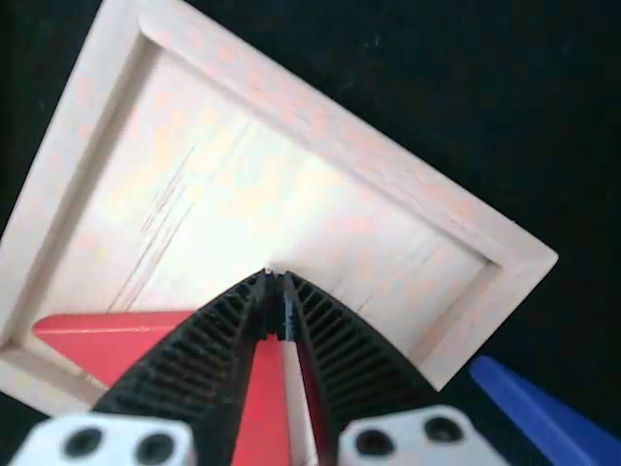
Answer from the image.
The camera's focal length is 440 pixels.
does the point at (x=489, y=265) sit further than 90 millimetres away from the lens Yes
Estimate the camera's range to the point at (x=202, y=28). Roughly 106 millimetres.
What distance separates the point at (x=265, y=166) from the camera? It's roughly 118 millimetres from the lens.
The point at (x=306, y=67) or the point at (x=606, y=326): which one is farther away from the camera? My answer is the point at (x=606, y=326).
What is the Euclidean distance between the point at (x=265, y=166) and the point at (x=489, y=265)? Approximately 69 millimetres.
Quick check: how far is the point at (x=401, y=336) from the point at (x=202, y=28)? About 101 millimetres.
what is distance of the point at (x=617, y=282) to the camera I'd say 128 millimetres.
